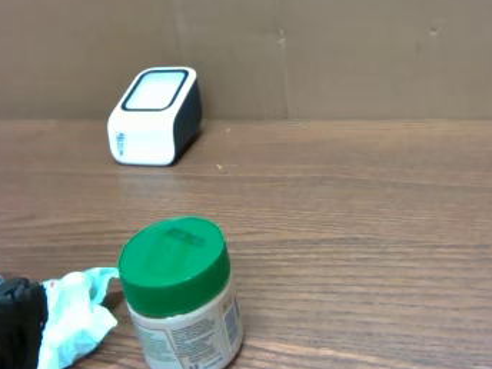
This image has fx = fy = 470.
**Question:** Would the gripper still be short of the green-lidded jar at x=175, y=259 after advancing 8 centimeters in the direction it points?
(A) Yes
(B) No
**Answer:** A

**Question:** What lateral correction lines the TCP up with the green-lidded jar?
(A) 6.5 centimeters left
(B) 6.5 centimeters right
**Answer:** A

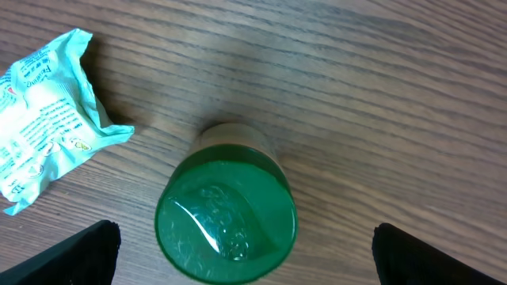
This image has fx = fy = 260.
**Question:** What lateral correction lines the TCP up with the green-lidded jar in cm?
**Answer:** 1.1 centimeters left

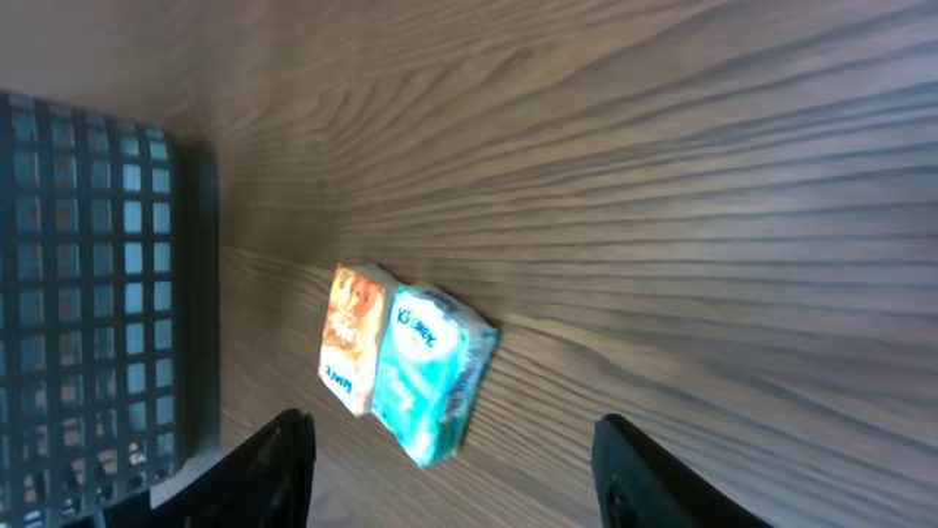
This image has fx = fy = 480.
**Question:** What lateral correction lines the TCP up with the teal packet in cm?
**Answer:** 1.3 centimeters left

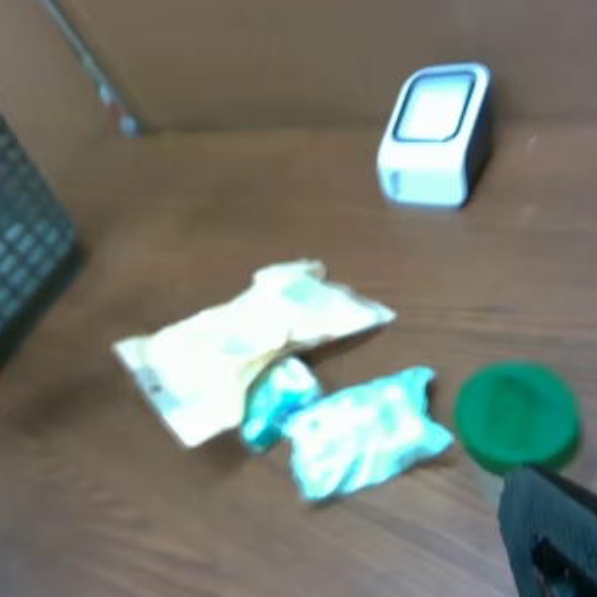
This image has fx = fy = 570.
**Question:** What lateral correction lines the TCP up with the green-lidded jar?
(A) 15.8 centimeters right
(B) 15.8 centimeters left
**Answer:** A

